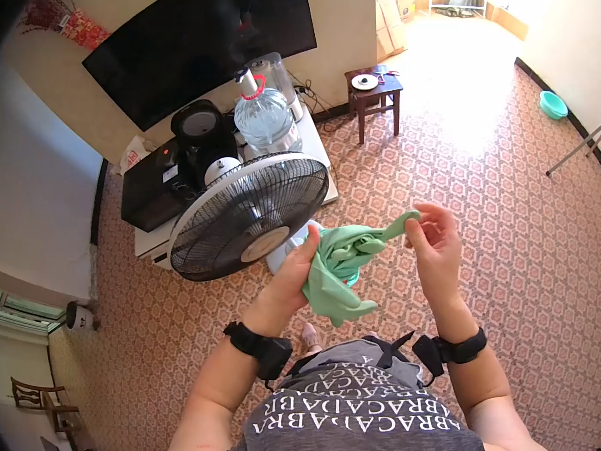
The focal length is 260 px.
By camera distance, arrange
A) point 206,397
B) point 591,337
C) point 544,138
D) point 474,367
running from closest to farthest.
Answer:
point 474,367
point 206,397
point 591,337
point 544,138

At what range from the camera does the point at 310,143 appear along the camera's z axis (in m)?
1.332

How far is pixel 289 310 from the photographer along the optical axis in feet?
1.212

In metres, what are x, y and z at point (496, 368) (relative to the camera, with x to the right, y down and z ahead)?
(0.273, 0.208, 0.258)

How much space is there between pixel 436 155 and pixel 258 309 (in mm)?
1620

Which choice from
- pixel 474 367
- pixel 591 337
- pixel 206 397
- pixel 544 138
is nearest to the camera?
pixel 474 367

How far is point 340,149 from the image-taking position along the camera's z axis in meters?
1.726

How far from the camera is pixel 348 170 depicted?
65.33 inches

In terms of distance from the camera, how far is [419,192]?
147.1 centimetres

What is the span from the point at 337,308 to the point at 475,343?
20.5cm

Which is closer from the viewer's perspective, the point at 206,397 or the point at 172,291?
the point at 206,397

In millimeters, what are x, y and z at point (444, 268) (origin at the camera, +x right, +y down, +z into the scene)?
(181, 54, 296)

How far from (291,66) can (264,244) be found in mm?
1262

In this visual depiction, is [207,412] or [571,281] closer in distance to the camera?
[207,412]

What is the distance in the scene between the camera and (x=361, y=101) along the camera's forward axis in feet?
4.785

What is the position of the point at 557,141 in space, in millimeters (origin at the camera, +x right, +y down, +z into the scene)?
(2062, -768, 1312)

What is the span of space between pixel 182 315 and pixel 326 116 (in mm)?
1758

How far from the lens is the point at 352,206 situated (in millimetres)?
1555

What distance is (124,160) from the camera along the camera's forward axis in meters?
1.395

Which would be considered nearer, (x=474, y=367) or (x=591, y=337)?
(x=474, y=367)

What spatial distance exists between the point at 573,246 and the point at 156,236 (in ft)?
8.730

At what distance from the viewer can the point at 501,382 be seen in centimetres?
24.9

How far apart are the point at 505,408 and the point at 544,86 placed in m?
3.107
